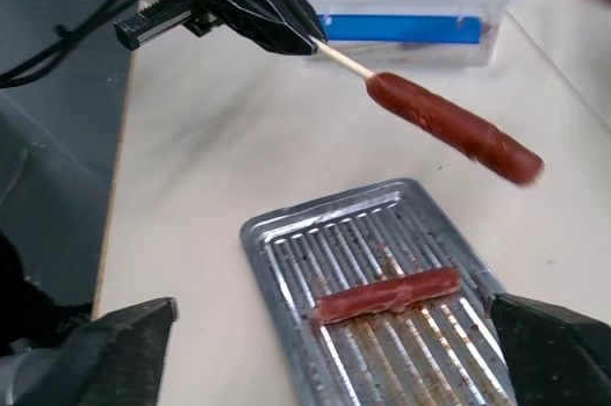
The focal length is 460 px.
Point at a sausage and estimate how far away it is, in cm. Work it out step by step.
Position in the image: (464, 130)
Edge pixels: (371, 77), (539, 174)
Span in the image = sqrt((539 - 371)^2 + (174 - 77)^2) = 194 px
Real span: about 10.1 cm
Distance from the camera = focal length * real span / span in the image = 460 * 10.1 / 194 = 23.9 cm
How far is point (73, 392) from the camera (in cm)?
6.2
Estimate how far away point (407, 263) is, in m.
0.303
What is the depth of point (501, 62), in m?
0.440
